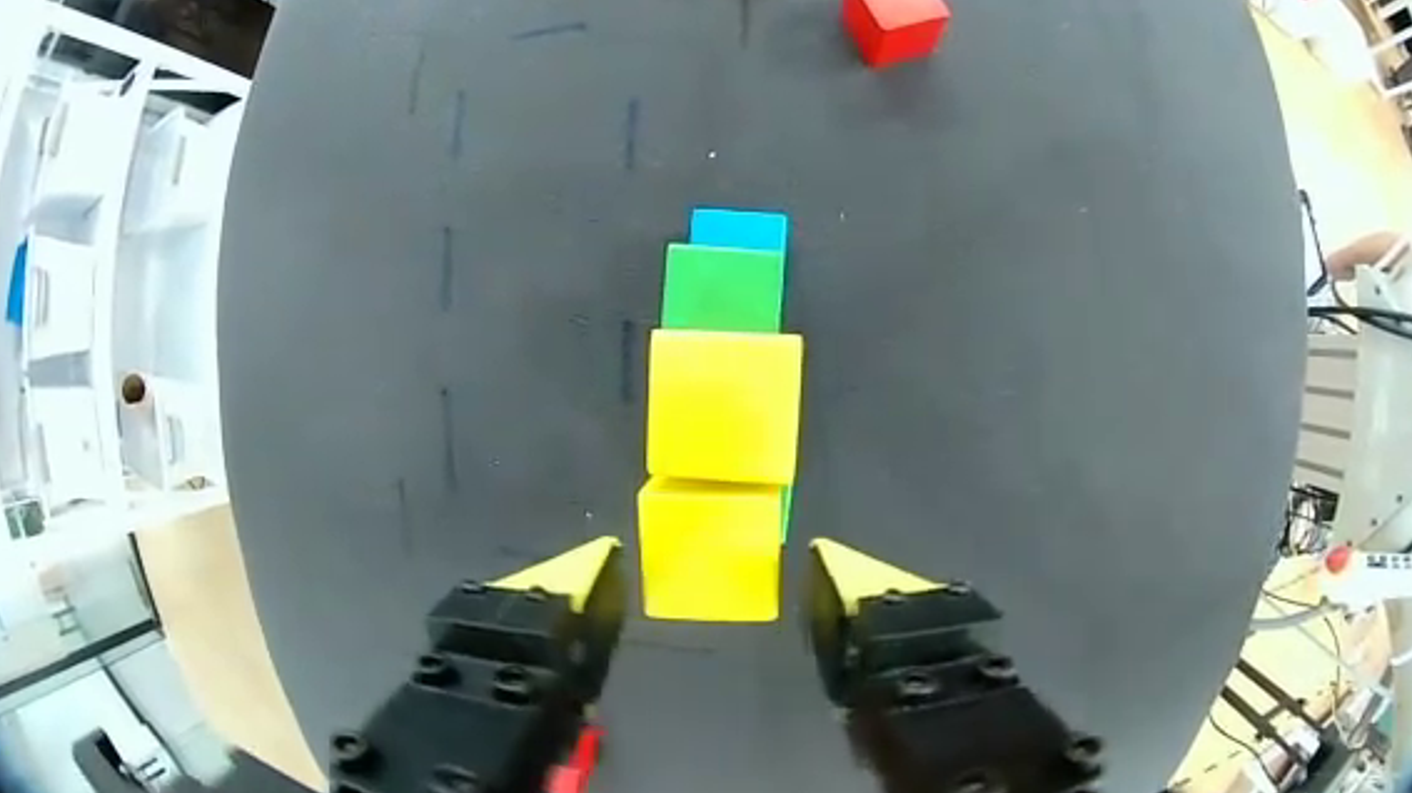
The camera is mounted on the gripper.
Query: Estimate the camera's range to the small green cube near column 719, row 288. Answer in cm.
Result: About 13.2 centimeters from the camera.
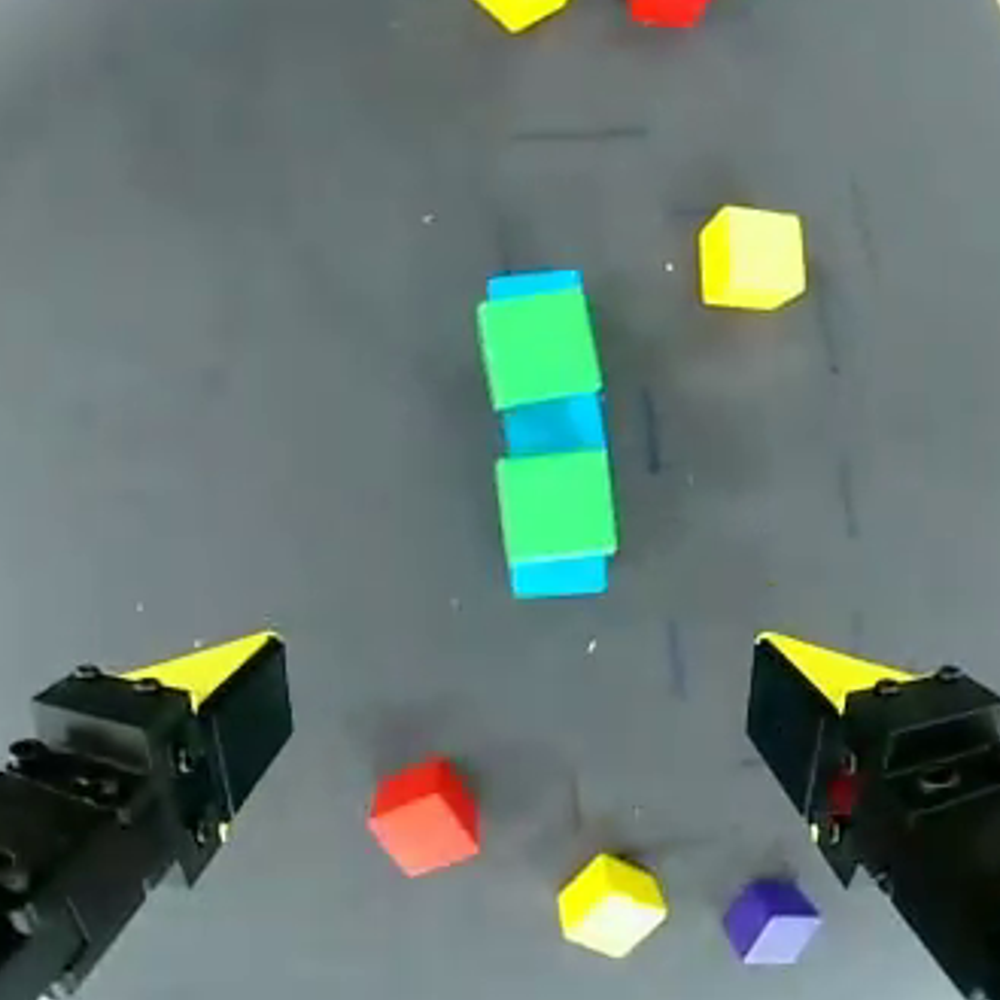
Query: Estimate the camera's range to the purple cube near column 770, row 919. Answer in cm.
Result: About 20.2 centimeters from the camera.
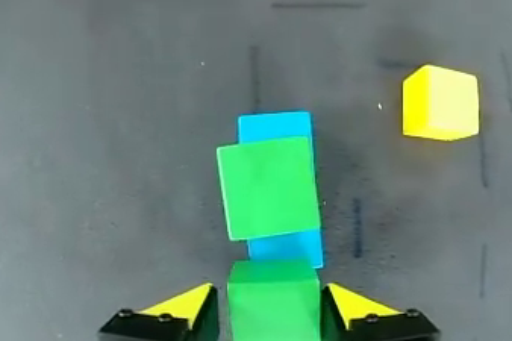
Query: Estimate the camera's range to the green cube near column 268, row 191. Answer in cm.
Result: About 9.8 centimeters from the camera.
